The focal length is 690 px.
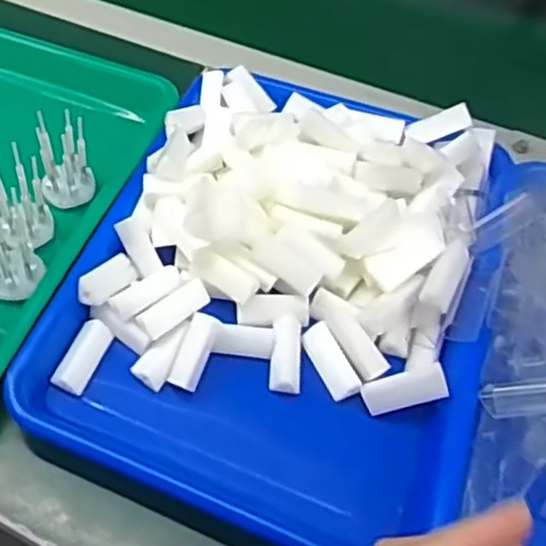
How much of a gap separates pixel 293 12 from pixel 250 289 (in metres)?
0.777

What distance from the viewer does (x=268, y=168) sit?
475 millimetres

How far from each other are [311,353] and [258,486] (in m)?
0.086

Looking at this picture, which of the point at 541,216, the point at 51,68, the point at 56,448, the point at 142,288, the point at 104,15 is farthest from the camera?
the point at 104,15

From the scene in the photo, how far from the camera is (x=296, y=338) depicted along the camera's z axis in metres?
0.441

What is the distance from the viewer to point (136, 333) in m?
0.421

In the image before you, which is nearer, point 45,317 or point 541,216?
point 45,317

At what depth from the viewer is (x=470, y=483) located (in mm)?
412

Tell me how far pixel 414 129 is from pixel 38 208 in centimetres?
28.1

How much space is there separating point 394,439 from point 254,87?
11.01 inches

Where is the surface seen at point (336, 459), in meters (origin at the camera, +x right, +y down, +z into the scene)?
(0.033, 0.106, 0.413)

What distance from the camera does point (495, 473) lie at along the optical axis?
415 mm

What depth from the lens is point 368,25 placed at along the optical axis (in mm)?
1032

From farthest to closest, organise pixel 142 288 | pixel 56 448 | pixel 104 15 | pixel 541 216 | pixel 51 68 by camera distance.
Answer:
pixel 104 15 > pixel 51 68 > pixel 541 216 > pixel 142 288 > pixel 56 448

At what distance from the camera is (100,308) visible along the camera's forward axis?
1.398ft

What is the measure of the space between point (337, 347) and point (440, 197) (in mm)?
134

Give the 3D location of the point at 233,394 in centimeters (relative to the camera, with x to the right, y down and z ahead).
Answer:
(-2.6, 7.3, 42.5)

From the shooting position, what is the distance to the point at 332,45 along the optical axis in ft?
3.421

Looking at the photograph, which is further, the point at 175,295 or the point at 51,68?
the point at 51,68

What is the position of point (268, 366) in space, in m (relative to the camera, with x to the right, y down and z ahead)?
(-0.005, 0.056, 0.432)

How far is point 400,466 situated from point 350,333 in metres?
0.079

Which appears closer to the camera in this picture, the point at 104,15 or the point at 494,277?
the point at 494,277

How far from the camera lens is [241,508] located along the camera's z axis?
15.54 inches
